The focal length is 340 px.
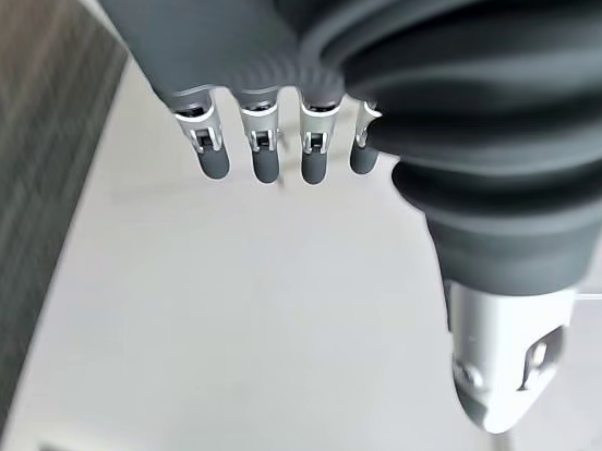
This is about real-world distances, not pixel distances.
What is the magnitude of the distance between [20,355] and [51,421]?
134 millimetres

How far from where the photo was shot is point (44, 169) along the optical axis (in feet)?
2.060

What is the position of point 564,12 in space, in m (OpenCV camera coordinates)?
(0.031, -0.025, 0.040)

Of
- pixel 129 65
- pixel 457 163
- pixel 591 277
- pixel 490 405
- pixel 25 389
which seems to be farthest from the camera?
pixel 129 65

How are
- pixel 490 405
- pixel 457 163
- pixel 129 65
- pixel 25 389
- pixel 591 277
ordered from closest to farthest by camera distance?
pixel 457 163
pixel 490 405
pixel 25 389
pixel 591 277
pixel 129 65

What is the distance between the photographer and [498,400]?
0.244ft

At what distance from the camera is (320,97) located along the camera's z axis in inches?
3.78

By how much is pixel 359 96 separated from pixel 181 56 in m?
0.041

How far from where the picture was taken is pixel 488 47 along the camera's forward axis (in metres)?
0.044

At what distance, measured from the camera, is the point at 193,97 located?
0.109 metres

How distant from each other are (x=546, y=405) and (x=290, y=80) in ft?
2.618

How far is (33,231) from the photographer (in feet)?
1.979

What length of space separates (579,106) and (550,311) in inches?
1.42

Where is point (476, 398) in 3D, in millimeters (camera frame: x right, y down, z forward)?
(41, 41, 77)

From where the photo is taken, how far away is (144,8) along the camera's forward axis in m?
0.064

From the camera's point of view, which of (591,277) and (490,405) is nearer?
(490,405)

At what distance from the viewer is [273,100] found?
131mm

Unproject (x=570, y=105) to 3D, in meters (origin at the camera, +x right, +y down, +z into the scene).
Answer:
(0.037, -0.017, 0.046)

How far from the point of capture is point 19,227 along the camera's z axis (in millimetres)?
585

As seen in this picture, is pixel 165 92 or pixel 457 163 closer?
pixel 457 163

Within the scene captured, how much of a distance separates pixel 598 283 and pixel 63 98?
3.628ft

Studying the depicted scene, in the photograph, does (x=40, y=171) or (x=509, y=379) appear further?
(x=40, y=171)

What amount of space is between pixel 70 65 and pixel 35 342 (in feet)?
1.694
